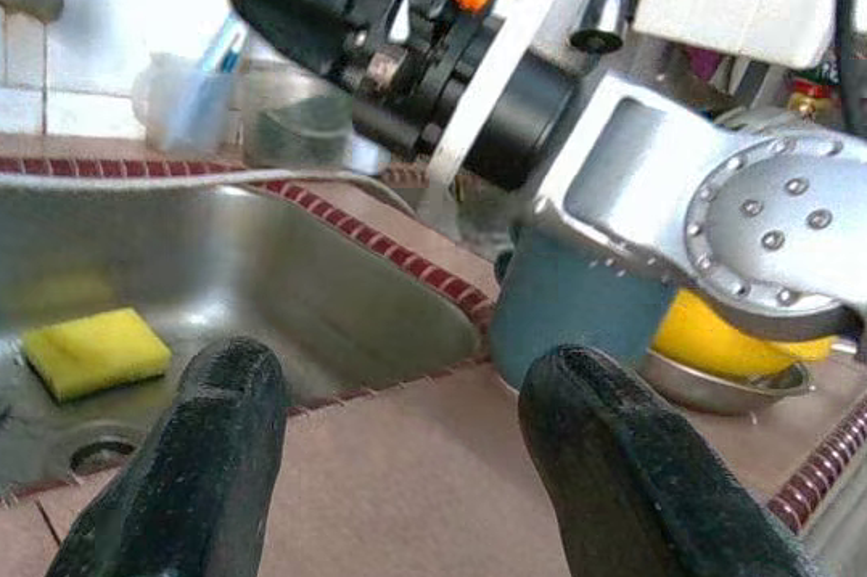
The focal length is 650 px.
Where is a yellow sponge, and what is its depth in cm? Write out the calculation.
Position in the image: (89, 354)
Edge pixels: (35, 369), (156, 335)
Size in pixels = √((156 - 35)² + (369 - 335)²) = 126 px
True size ≈ 9.6 cm
Depth = focal length × true size / size in pixels = 650 × 9.6 / 126 = 49.5 cm
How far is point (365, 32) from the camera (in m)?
0.214
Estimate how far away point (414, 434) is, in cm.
28.4
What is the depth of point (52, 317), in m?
0.525
